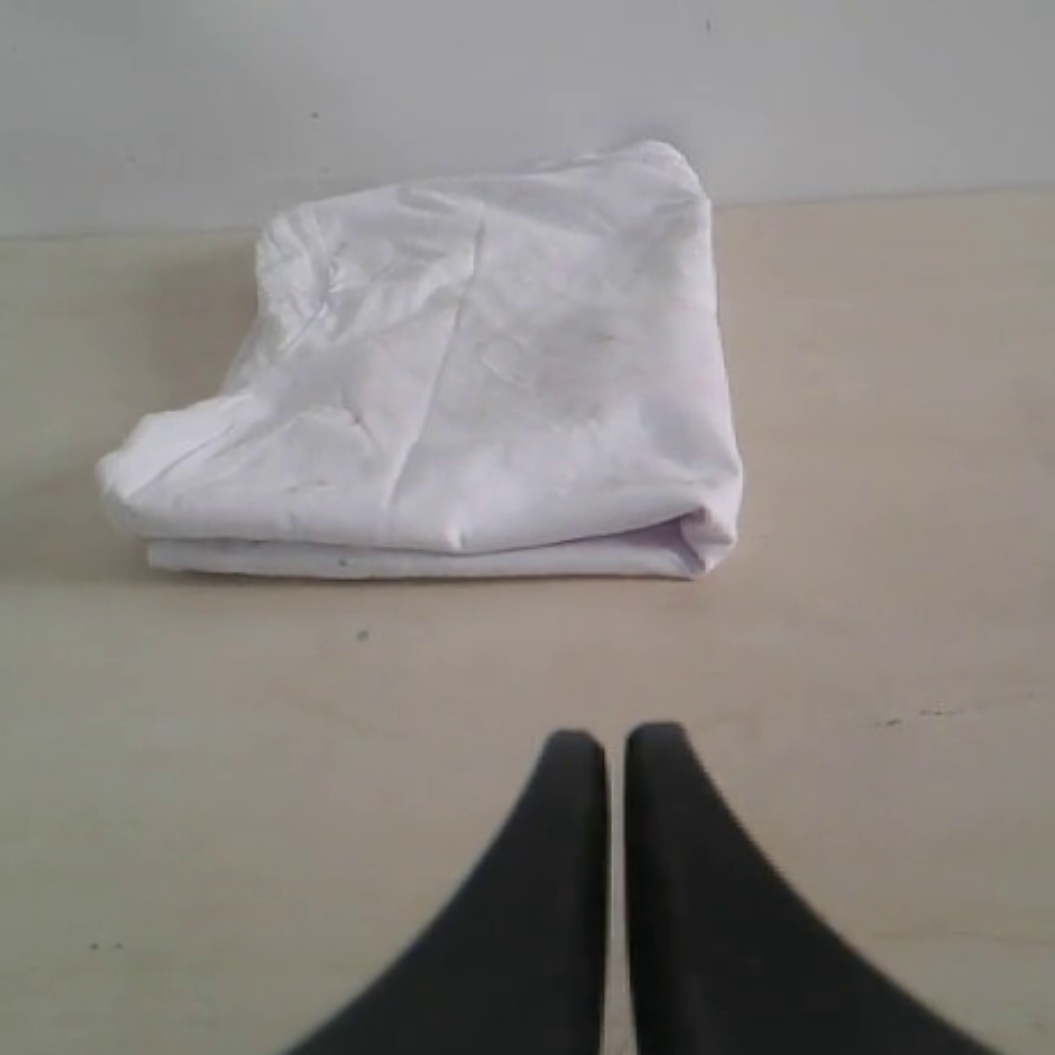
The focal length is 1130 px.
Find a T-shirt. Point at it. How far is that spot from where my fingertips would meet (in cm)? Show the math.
Where the fingertips would meet: pixel (628, 826), depth ≈ 12.0 cm
T-shirt: pixel (447, 380), depth ≈ 47.0 cm
Ahead = object depth - fingertip depth = 47.0 - 12.0 = 35.0 cm
Right of the fingertips ≈ -7.1 cm
Down from the fingertips ≈ -8.7 cm
Total distance = sqrt(ahead^2 + right^2 + down^2) = sqrt(35.0^2 + (-7.1)^2 + (-8.7)^2) = 36.8 cm
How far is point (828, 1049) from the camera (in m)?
0.064
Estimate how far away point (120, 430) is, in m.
0.518
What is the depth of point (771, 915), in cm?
8.1
